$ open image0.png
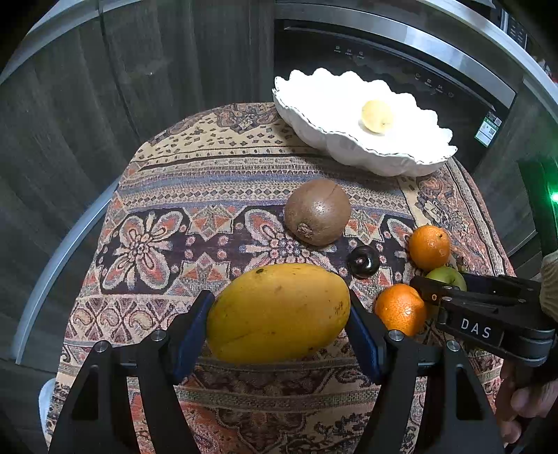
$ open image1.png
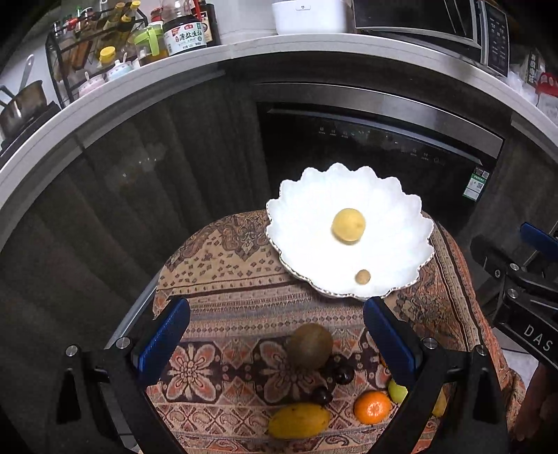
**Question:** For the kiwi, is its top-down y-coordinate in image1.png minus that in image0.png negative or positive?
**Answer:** positive

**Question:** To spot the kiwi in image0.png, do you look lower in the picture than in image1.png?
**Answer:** no

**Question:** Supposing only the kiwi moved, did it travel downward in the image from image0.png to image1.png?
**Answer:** yes

